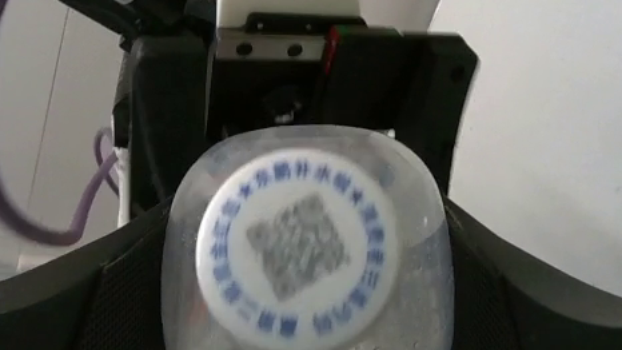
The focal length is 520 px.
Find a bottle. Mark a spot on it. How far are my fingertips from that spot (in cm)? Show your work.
Where the fingertips would meet: at (314, 197), depth: about 14.9 cm
Bottle: at (307, 265), depth: about 8.9 cm
Forward = object depth - fingertip depth = 8.9 - 14.9 = -6.0 cm
Right of the fingertips: about 0.1 cm
Down from the fingertips: about 0.5 cm
Straight-line distance = sqrt(forward^2 + right^2 + down^2) = sqrt((-6.0)^2 + 0.1^2 + 0.5^2) = 6.0 cm
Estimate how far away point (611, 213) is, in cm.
51.5
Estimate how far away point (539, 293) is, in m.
0.077
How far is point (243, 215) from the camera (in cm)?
9.1
